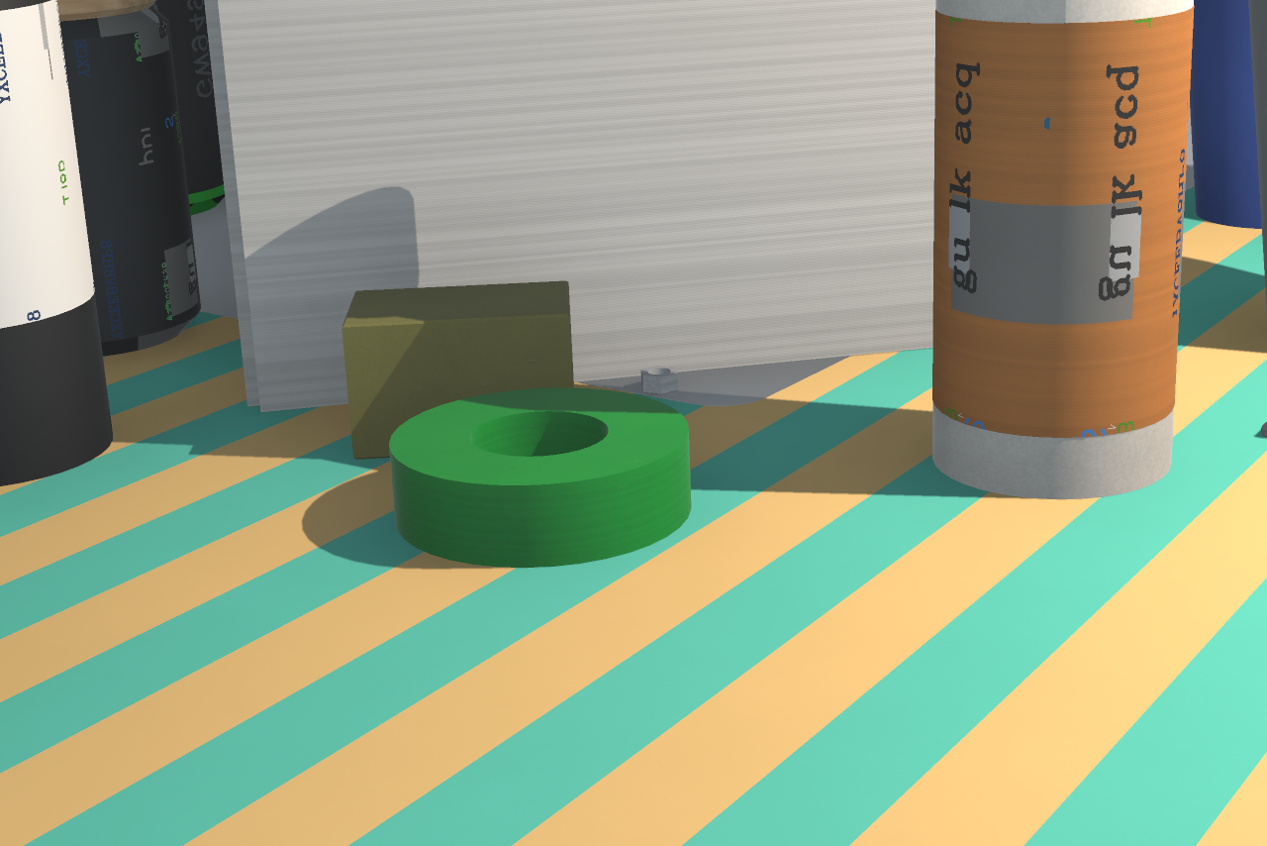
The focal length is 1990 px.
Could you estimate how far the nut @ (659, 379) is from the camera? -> about 54.2 centimetres
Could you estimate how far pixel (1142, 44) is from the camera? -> about 42.7 centimetres
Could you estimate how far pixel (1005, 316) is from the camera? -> about 44.9 centimetres
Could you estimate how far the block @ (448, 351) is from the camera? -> about 49.5 centimetres
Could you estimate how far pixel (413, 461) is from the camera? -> about 44.4 centimetres
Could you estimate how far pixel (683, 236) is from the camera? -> about 55.1 centimetres
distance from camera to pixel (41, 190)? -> about 48.5 centimetres
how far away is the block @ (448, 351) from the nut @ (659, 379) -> about 7.1 centimetres
